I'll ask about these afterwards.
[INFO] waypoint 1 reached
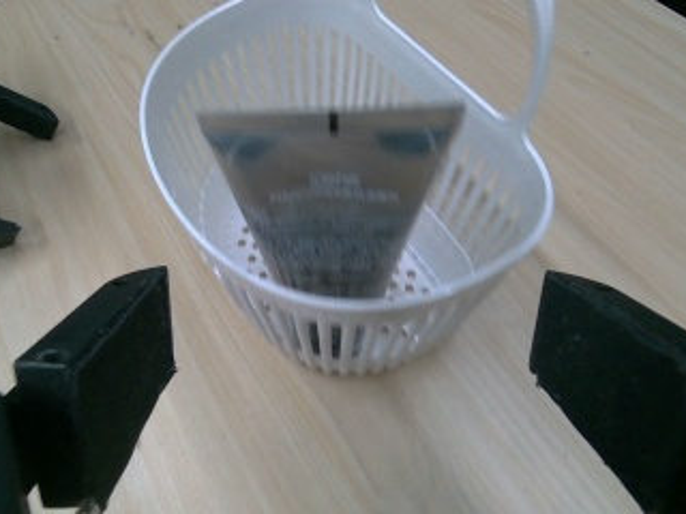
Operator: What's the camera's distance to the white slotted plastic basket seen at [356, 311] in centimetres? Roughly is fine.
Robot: 14
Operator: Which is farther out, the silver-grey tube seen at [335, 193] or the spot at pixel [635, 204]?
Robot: spot at pixel [635, 204]
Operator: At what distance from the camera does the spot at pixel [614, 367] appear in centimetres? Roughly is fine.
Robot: 8
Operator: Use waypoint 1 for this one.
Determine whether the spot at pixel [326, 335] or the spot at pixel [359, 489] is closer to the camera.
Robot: spot at pixel [326, 335]
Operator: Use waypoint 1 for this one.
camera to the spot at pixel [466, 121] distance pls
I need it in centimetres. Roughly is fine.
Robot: 18
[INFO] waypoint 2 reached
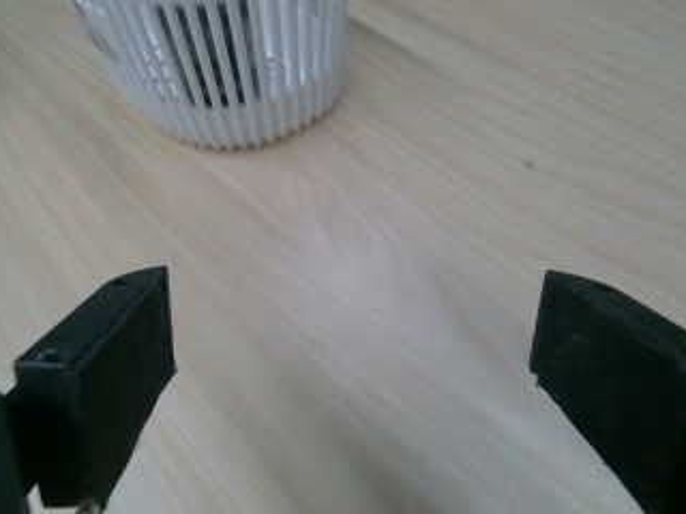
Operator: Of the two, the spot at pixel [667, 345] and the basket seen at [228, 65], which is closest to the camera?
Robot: spot at pixel [667, 345]
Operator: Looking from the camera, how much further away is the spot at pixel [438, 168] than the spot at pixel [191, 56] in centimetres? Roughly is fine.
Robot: 5
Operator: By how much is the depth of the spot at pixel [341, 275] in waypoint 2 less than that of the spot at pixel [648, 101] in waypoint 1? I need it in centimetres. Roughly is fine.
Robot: 11
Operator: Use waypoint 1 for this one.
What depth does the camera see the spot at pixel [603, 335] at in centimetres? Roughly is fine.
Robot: 8
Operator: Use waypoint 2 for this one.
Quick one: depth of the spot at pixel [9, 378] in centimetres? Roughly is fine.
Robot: 18
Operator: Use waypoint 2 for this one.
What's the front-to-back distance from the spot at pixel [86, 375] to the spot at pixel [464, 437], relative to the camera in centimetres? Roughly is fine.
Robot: 11
